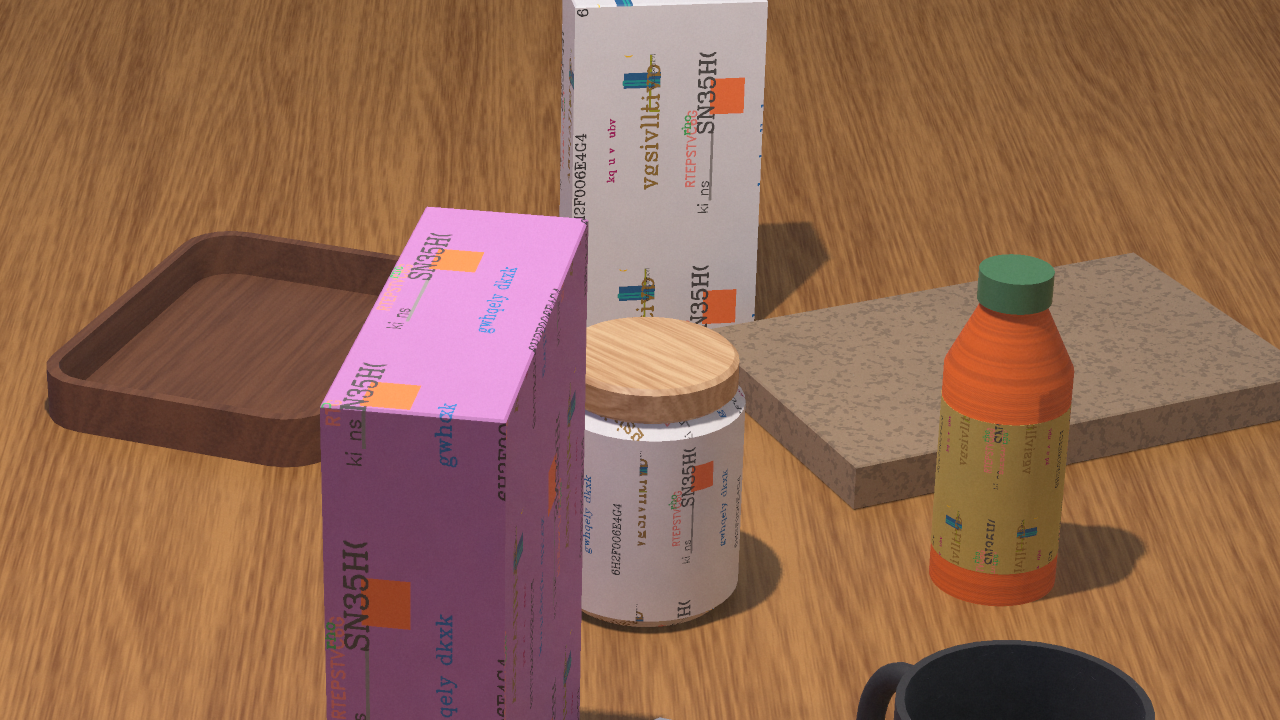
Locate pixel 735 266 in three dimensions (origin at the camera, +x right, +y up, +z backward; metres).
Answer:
(0.046, 0.045, -1.511)

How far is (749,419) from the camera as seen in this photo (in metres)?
1.438

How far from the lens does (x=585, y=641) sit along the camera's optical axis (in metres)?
1.256

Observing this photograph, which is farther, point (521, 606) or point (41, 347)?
point (41, 347)

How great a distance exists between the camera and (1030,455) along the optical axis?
1261 millimetres

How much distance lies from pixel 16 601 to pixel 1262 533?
20.65 inches

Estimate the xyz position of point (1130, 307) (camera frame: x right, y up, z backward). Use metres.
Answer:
(0.234, 0.025, -1.508)

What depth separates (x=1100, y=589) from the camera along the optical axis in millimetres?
1304

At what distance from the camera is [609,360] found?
1.243 m

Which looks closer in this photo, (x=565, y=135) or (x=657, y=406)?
(x=657, y=406)

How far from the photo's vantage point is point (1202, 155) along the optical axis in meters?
1.746

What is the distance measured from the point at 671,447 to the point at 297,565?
0.181 meters

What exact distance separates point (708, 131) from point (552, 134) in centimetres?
28.6

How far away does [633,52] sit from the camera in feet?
4.774

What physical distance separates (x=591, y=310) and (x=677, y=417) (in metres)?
0.289

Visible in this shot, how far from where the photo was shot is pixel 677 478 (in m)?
1.234

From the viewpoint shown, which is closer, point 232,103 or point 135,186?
point 135,186
